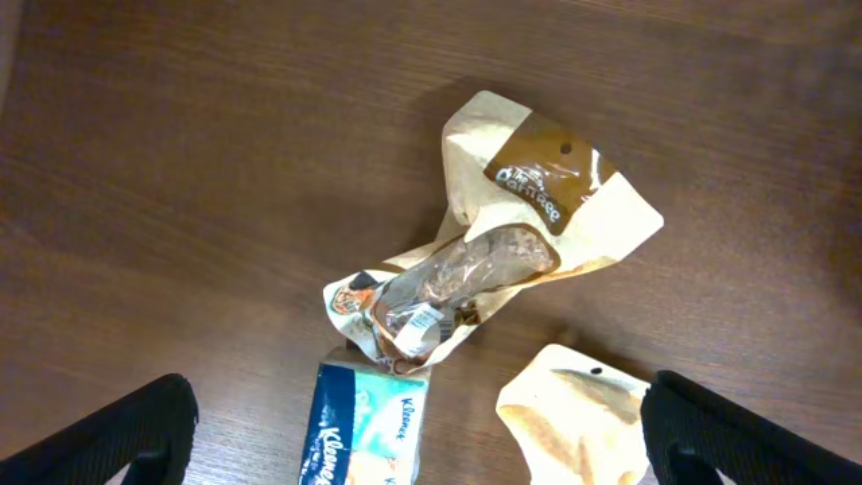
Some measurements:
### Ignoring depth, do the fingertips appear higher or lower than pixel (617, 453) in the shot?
higher

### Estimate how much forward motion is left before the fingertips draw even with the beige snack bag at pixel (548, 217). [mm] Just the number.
201

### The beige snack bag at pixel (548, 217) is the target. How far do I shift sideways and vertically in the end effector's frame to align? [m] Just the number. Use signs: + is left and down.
[-0.079, 0.041]

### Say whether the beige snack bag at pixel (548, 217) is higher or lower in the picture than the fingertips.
higher

